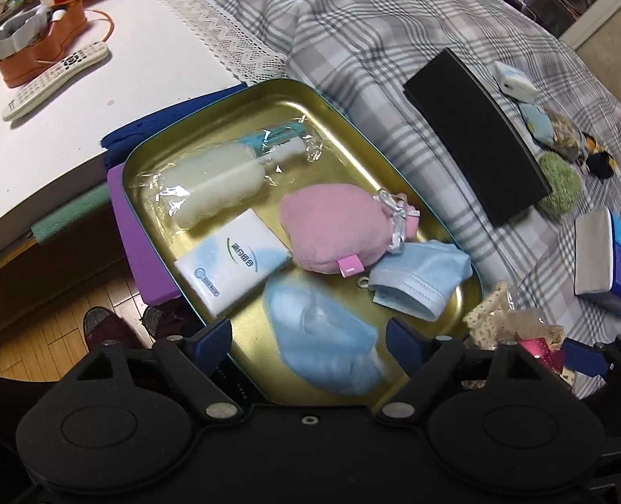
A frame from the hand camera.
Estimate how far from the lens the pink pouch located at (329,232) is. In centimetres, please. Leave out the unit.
19.9
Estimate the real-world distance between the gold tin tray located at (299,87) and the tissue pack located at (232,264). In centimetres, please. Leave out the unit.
19.0
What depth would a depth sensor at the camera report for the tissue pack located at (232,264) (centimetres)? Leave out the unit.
20.0
